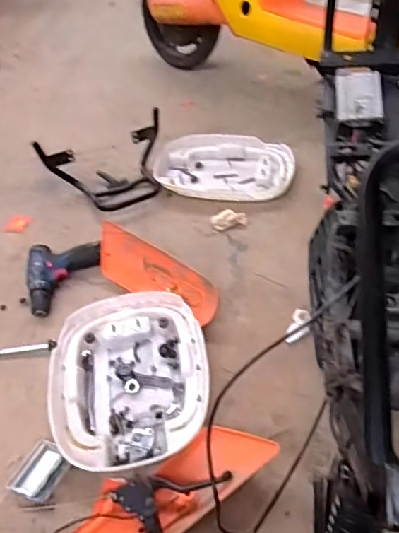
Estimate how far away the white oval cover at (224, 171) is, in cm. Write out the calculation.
Endpoints: (153, 164), (295, 172)
Actual size ≈ 40.1 cm
Size in the image = √((295 - 153)² + (172 - 164)²) = 142 px
Focal length ≈ 510 px
Depth = focal length · actual size / size in the image = 510 · 40.1 / 142 = 144.0 cm
